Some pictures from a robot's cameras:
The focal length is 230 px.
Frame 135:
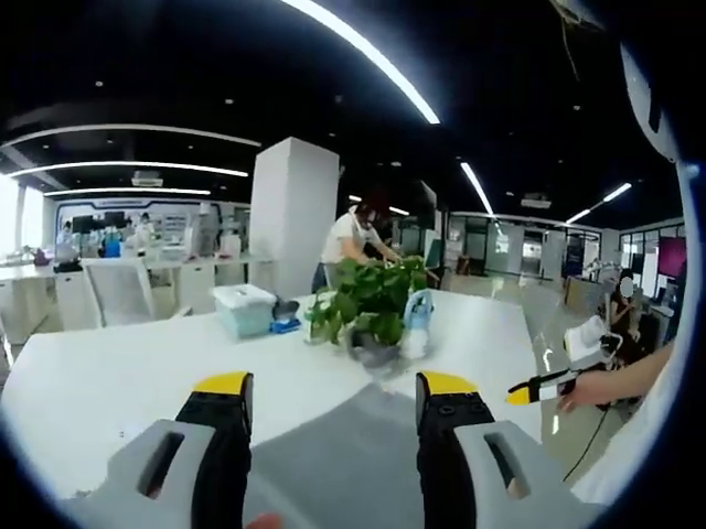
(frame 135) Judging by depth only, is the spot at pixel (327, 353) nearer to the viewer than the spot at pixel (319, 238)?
yes
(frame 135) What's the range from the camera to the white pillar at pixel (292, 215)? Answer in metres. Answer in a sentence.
The picture puts the white pillar at pixel (292, 215) at a depth of 3.36 m.
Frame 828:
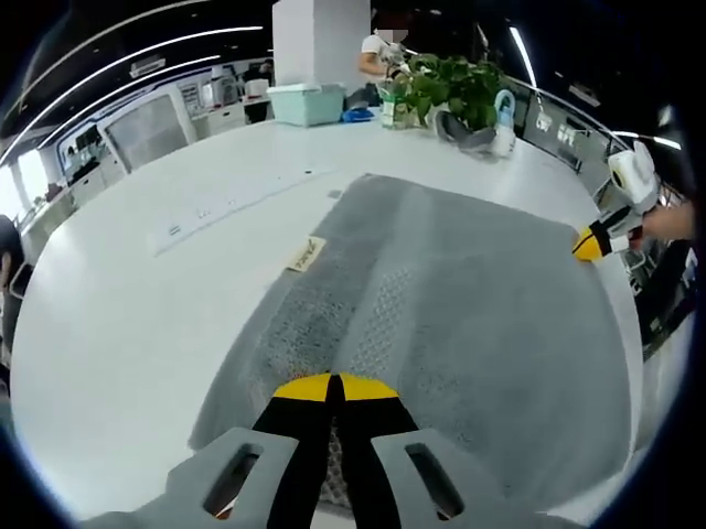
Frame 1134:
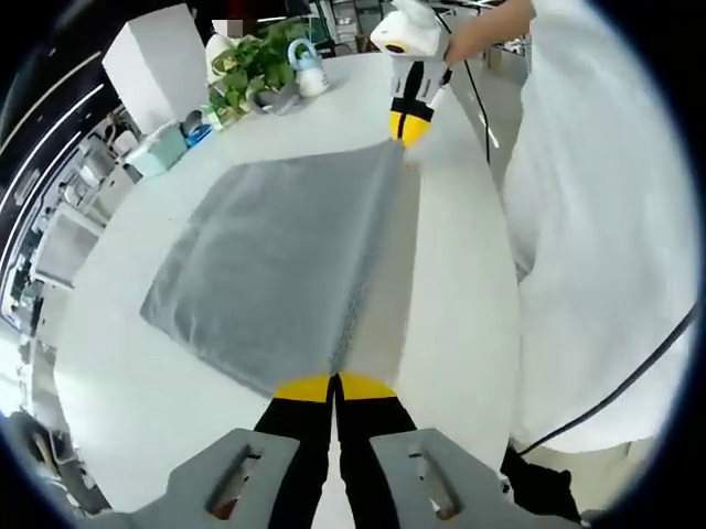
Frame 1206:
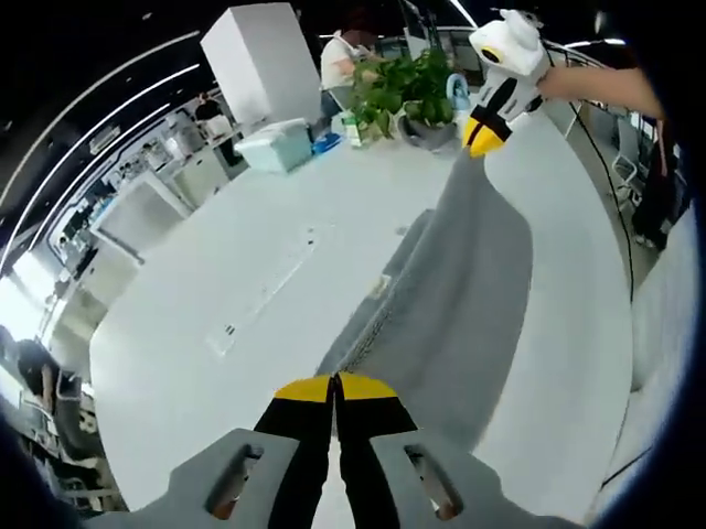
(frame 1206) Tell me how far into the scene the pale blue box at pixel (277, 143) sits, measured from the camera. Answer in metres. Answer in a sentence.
The pale blue box at pixel (277, 143) sits 0.59 m from the camera.
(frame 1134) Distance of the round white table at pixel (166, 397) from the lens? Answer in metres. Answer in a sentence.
Looking through the camera, the round white table at pixel (166, 397) is about 0.20 m away.
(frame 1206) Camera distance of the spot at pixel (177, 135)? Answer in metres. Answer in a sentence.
The picture puts the spot at pixel (177, 135) at a depth of 2.17 m.
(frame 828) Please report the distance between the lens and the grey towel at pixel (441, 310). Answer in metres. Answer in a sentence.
The distance from the camera to the grey towel at pixel (441, 310) comes out to 0.14 m.
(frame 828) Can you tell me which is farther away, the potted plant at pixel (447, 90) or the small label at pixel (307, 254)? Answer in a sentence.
From the camera's viewpoint, the farther of the potted plant at pixel (447, 90) and the small label at pixel (307, 254) is the potted plant.
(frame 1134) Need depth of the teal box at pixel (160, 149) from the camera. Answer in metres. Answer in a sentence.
Relative to the camera, the teal box at pixel (160, 149) sits at a depth of 0.51 m.
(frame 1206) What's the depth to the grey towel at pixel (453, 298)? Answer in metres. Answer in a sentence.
The range from the camera to the grey towel at pixel (453, 298) is 0.24 m.
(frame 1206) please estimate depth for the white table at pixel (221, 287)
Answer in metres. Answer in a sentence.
The scene depth at the white table at pixel (221, 287) is 0.39 m.
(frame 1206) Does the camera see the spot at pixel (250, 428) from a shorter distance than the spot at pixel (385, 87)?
yes
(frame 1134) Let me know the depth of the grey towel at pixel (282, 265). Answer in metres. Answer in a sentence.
As far as I can tell, the grey towel at pixel (282, 265) is 0.26 m from the camera.
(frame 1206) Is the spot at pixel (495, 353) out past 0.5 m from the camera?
no
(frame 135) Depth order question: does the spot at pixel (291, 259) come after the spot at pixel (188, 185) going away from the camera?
no
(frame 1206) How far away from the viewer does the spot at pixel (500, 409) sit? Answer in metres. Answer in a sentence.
The camera sees the spot at pixel (500, 409) at a depth of 0.16 m.
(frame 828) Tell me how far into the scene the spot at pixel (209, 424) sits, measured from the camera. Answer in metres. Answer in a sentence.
The spot at pixel (209, 424) appears at a camera distance of 0.09 m.
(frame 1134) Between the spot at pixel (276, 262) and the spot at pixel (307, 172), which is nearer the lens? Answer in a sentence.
Of the spot at pixel (276, 262) and the spot at pixel (307, 172), the one nearer the lens is the spot at pixel (276, 262).
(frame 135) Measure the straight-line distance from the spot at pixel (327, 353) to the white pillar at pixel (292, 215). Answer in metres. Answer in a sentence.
As the crow flies, the spot at pixel (327, 353) to the white pillar at pixel (292, 215) is 2.96 m.
